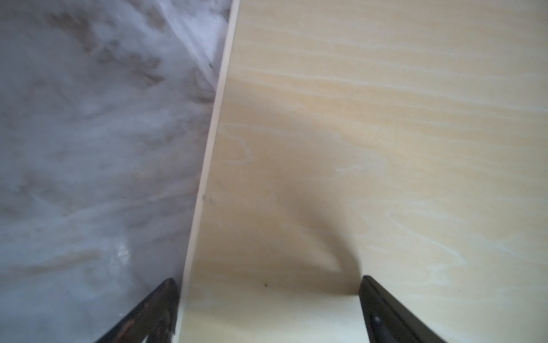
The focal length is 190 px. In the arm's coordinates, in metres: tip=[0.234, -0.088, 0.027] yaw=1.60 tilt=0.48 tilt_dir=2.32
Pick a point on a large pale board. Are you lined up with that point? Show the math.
Large pale board: pixel (377, 161)
Where the gripper would land: (271, 287)
Offset right in the picture ≈ 0.052 m
Offset up in the picture ≈ 0.058 m
Picture right, in the arm's axes = (cos(yaw), sin(yaw)) = (cos(1.60), sin(1.60)) = (-0.029, 1.000)
Picture up, in the arm's axes = (-sin(yaw), cos(yaw)) = (-1.000, -0.029)
Move = offset right · picture right + offset up · picture up = 0.052 · (-0.029, 1.000) + 0.058 · (-1.000, -0.029) = (-0.060, 0.050) m
Goal = tip + move = (0.234, -0.088) + (-0.060, 0.050) = (0.174, -0.038) m
Length of the move = √((-0.060)² + 0.050²) = 0.078 m
Lined up (within 0.02 m)? 0.078 ≥ 0.02, so no
